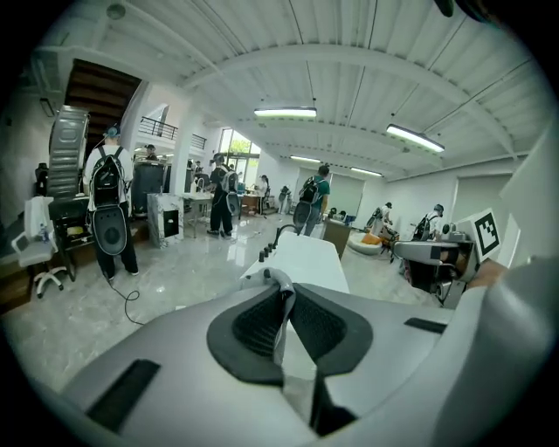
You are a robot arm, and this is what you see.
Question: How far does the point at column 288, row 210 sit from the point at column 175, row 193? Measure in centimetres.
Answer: roughly 392 cm

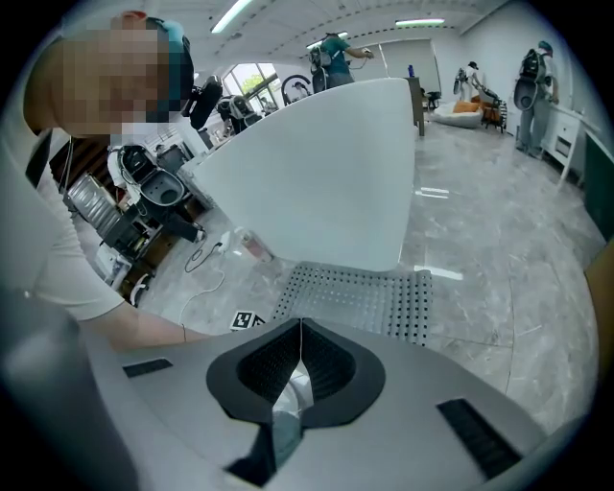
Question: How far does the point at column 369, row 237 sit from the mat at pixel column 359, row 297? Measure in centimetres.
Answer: roughly 22 cm

